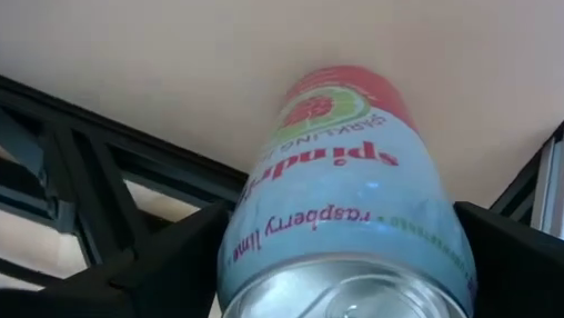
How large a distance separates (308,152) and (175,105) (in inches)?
6.72

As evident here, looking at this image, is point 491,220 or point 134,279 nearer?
point 134,279

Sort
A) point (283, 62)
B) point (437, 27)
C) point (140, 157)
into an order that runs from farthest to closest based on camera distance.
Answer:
point (140, 157) → point (283, 62) → point (437, 27)

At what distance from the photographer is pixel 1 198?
0.959ft

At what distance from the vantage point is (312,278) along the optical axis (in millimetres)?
71

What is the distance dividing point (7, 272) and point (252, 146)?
0.946 ft

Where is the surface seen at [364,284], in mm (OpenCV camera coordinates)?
(17, 25, 71)

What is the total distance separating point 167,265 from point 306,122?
0.056 m

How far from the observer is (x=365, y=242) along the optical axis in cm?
6.8

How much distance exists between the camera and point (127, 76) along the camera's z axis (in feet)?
0.775

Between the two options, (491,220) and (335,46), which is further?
(335,46)

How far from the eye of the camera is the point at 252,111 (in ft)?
0.758

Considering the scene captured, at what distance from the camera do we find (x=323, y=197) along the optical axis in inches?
3.02

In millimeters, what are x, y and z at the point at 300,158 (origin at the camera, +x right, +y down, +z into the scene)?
(5, 0, 90)

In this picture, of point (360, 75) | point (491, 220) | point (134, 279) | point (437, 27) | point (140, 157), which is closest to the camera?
point (134, 279)

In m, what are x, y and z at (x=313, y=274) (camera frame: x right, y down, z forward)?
(0.006, 0.023, 0.070)

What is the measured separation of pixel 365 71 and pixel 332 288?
12.5 centimetres

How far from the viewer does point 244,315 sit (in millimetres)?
75

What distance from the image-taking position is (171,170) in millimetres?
242

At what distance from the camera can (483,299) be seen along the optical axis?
0.087 meters

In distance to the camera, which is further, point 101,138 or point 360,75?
point 101,138

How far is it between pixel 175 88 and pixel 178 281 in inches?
7.05
